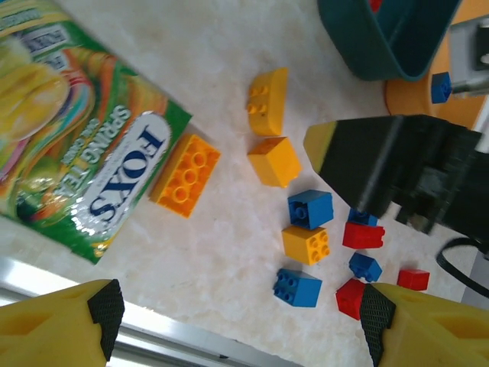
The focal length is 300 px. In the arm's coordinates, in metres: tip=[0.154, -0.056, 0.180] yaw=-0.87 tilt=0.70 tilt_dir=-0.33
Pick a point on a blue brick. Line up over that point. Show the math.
Blue brick: pixel (364, 267)
Going straight down, the gripper lands at: (118, 212)
Error right in the image ≈ 0.307 m
Error up in the image ≈ -0.110 m
Image right, in the arm's axes = (cos(yaw), sin(yaw)) = (cos(-0.87), sin(-0.87)) = (0.645, -0.764)
Image up, in the arm's axes = (-sin(yaw), cos(yaw)) = (0.764, 0.645)
Move = error right × image right + error up × image up = 0.307 × (0.645, -0.764) + (-0.110) × (0.764, 0.645) = (0.114, -0.305) m
Goal = tip + move = (0.154, -0.056) + (0.114, -0.305) = (0.268, -0.361) m
Length of the move = √(0.114² + (-0.305)²) = 0.326 m
Lined up to begin with (within 0.02 m)? 0.326 ≥ 0.02, so no
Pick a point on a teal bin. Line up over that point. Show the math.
Teal bin: pixel (370, 55)
Going straight down, the gripper lands at: (118, 212)
Error right in the image ≈ 0.265 m
Error up in the image ≈ 0.150 m
Image right, in the arm's axes = (cos(yaw), sin(yaw)) = (cos(-0.87), sin(-0.87)) = (0.645, -0.764)
Image up, in the arm's axes = (-sin(yaw), cos(yaw)) = (0.764, 0.645)
Move = error right × image right + error up × image up = 0.265 × (0.645, -0.764) + 0.150 × (0.764, 0.645) = (0.286, -0.106) m
Goal = tip + move = (0.154, -0.056) + (0.286, -0.106) = (0.440, -0.162) m
Length of the move = √(0.286² + (-0.106)²) = 0.305 m
Lined up to begin with (within 0.02 m)? 0.305 ≥ 0.02, so no
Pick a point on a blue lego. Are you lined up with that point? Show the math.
Blue lego: pixel (298, 288)
Going straight down, the gripper lands at: (118, 212)
Error right in the image ≈ 0.176 m
Error up in the image ≈ -0.101 m
Image right, in the arm's axes = (cos(yaw), sin(yaw)) = (cos(-0.87), sin(-0.87)) = (0.645, -0.764)
Image up, in the arm's axes = (-sin(yaw), cos(yaw)) = (0.764, 0.645)
Move = error right × image right + error up × image up = 0.176 × (0.645, -0.764) + (-0.101) × (0.764, 0.645) = (0.036, -0.200) m
Goal = tip + move = (0.154, -0.056) + (0.036, -0.200) = (0.190, -0.256) m
Length of the move = √(0.036² + (-0.200)²) = 0.203 m
Lined up (within 0.02 m)? 0.203 ≥ 0.02, so no
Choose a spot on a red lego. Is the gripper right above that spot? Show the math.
Red lego: pixel (348, 294)
Going straight down, the gripper lands at: (118, 212)
Error right in the image ≈ 0.287 m
Error up in the image ≈ -0.145 m
Image right, in the arm's axes = (cos(yaw), sin(yaw)) = (cos(-0.87), sin(-0.87)) = (0.645, -0.764)
Image up, in the arm's axes = (-sin(yaw), cos(yaw)) = (0.764, 0.645)
Move = error right × image right + error up × image up = 0.287 × (0.645, -0.764) + (-0.145) × (0.764, 0.645) = (0.074, -0.313) m
Goal = tip + move = (0.154, -0.056) + (0.074, -0.313) = (0.228, -0.369) m
Length of the move = √(0.074² + (-0.313)²) = 0.322 m
Lined up (within 0.02 m)? 0.322 ≥ 0.02, so no
